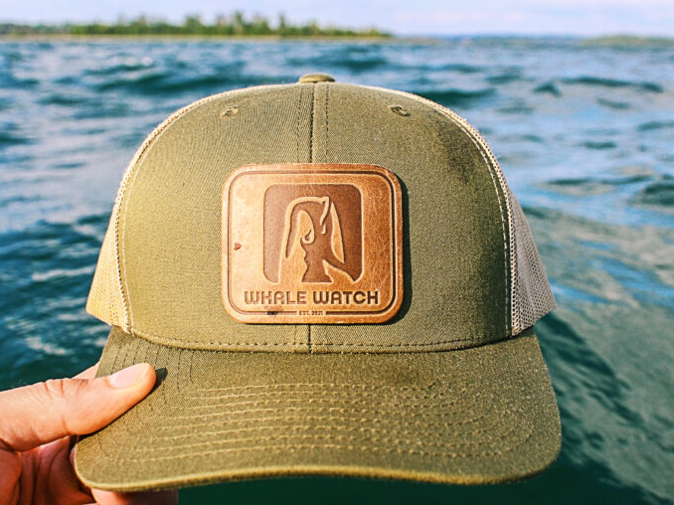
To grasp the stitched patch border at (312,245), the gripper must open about 6.8 centimeters.
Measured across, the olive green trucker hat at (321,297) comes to 17.3 centimeters.
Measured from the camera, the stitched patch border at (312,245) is 30.7 centimeters away.
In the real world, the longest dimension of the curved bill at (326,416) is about 17.2 centimeters.
